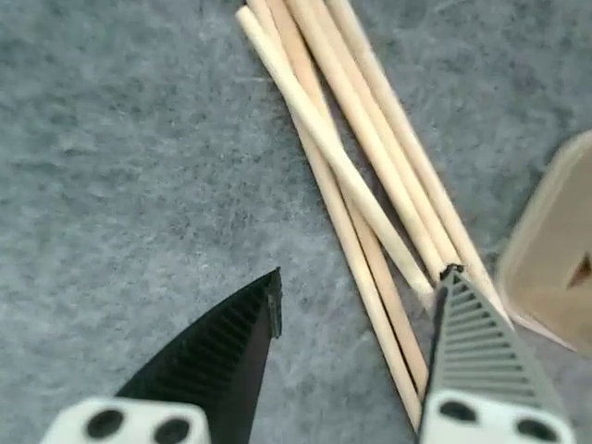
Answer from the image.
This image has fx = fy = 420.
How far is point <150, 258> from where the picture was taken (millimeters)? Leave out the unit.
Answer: 135
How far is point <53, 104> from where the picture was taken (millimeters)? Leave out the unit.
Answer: 125
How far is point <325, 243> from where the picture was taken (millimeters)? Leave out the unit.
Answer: 141
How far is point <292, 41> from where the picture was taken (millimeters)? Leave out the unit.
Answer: 128
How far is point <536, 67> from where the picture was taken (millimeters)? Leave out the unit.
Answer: 139
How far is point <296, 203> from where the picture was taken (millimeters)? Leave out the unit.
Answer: 138
